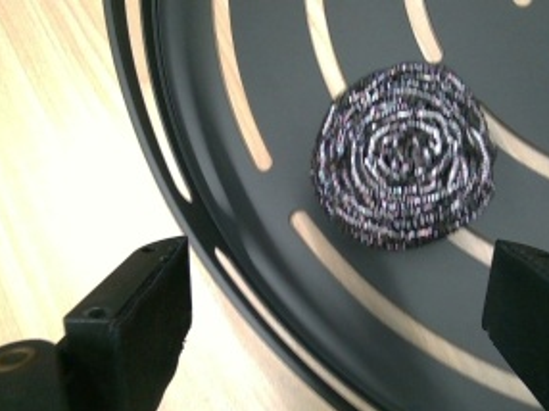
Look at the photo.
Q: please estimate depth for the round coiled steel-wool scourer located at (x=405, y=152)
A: 4.8 in
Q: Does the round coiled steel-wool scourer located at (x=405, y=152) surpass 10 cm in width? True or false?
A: False
